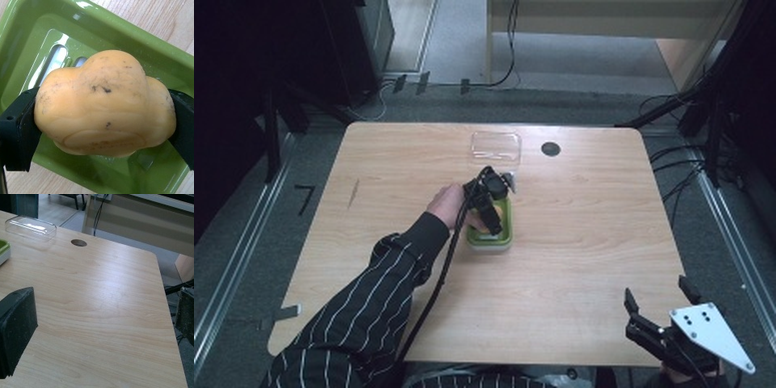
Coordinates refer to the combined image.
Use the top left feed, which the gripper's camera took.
In camera coordinates, the orange cloud-shaped soap bar at [105, 107] has a depth of 6.2 cm.
The estimated depth of the green soap dish at [13, 52] from the camera is 10.0 cm.
Out of the spot at pixel [69, 63] and the spot at pixel [193, 165], the one further from the camera is the spot at pixel [69, 63].
Of the spot at pixel [85, 78] and the spot at pixel [94, 183], the camera is farther from the spot at pixel [94, 183].
Out of the spot at pixel [161, 97] and the spot at pixel [83, 29], closest to the camera is the spot at pixel [161, 97].
The spot at pixel [53, 175] is at a depth of 13.7 cm.
distance from the orange cloud-shaped soap bar at [105, 107] to the green soap dish at [13, 52] is roughly 7.2 cm
Going straight from the spot at pixel [85, 78] to the spot at pixel [161, 97] covers 3.7 cm.
